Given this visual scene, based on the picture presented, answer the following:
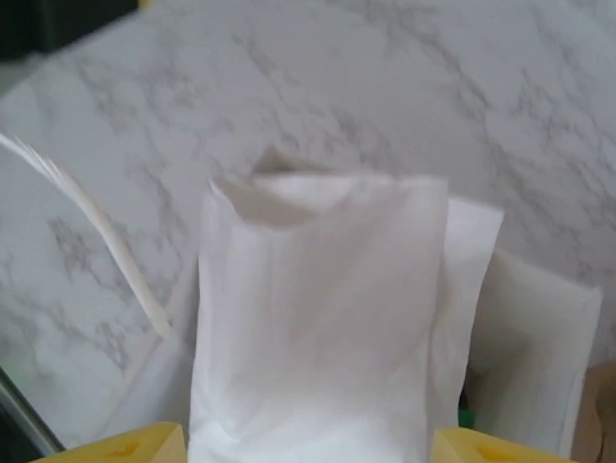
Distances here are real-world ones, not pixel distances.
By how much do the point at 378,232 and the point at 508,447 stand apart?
0.296 ft

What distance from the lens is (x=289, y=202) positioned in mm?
165

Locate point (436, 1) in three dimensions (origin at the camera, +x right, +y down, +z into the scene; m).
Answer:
(0.132, -0.236, 0.544)

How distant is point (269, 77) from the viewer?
0.53 metres

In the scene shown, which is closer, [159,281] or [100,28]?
[100,28]

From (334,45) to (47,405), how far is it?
0.42 metres

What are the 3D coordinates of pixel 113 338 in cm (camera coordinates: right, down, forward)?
(-16.4, 9.1, 43.6)

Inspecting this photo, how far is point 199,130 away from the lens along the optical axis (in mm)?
510

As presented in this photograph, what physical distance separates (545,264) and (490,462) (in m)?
0.39

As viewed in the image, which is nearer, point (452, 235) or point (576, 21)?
point (452, 235)

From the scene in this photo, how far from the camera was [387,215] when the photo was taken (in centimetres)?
16.3

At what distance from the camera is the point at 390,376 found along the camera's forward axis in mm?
172

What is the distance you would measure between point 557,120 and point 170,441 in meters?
0.48

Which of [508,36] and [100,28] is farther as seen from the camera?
[508,36]

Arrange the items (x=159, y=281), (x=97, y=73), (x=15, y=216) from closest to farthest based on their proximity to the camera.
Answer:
(x=159, y=281) → (x=15, y=216) → (x=97, y=73)

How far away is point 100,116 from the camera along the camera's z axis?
0.53m

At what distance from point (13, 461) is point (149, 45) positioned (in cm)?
41.4

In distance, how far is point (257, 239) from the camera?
0.464ft

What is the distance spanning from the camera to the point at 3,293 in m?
0.46

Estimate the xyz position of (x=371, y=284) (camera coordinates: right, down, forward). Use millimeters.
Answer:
(20, 17, 164)

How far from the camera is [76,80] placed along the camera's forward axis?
0.55m

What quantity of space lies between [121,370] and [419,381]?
32.3 cm

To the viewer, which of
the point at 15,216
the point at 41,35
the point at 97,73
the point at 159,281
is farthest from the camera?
the point at 97,73
